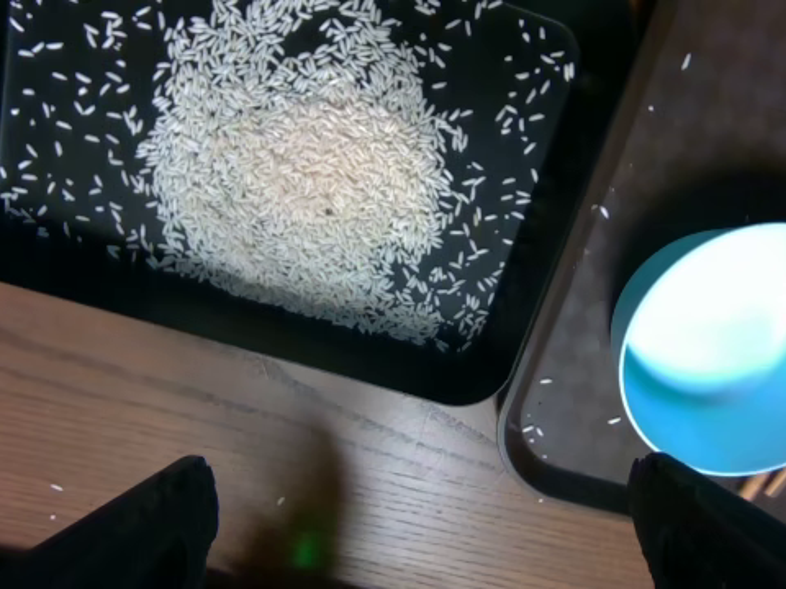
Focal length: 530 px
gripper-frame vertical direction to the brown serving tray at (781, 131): up
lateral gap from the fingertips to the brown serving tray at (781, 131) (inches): right 6.8
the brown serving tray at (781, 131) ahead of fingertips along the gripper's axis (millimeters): 188
